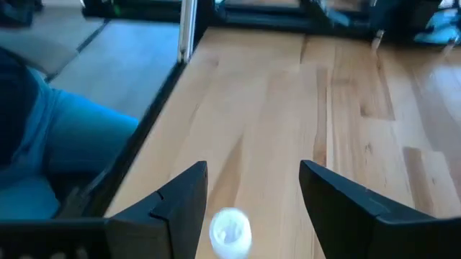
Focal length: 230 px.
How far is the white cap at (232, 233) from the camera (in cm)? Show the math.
Physical span ≈ 3.2 cm
Endpoints: (209, 233), (251, 233)
Span in the image = 251 - 209 = 42 px
Distance from the camera = focal length × physical span / span in the image = 230 × 3.2 / 42 = 17.5 cm
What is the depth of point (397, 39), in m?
0.38
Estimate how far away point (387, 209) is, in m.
0.06
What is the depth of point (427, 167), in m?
0.26
